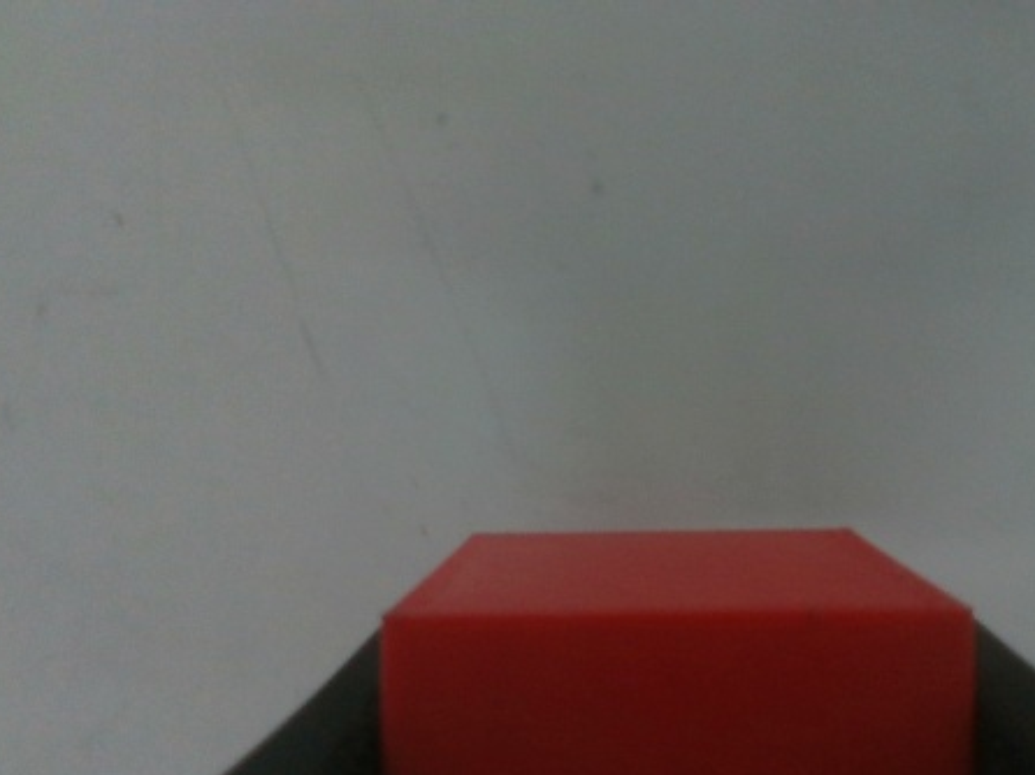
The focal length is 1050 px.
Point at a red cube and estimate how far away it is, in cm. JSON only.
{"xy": [650, 683], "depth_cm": 10.0}
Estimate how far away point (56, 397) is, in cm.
17.4
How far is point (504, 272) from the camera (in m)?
0.180
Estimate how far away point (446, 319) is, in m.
0.179
